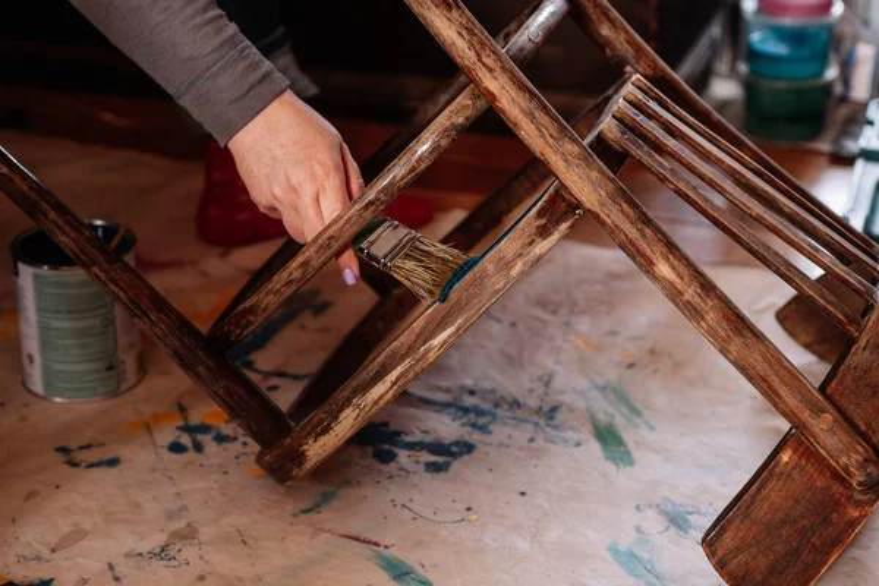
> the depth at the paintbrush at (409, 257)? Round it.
~4 ft.
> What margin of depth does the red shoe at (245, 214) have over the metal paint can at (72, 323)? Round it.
~1 ft.
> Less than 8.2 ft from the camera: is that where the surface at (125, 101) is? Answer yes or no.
Yes.
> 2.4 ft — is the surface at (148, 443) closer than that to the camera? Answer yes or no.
No.
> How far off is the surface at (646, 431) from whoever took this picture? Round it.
~4 ft.
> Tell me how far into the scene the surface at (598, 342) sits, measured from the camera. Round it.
~5 ft.
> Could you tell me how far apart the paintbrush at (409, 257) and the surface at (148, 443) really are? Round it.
~1 ft.
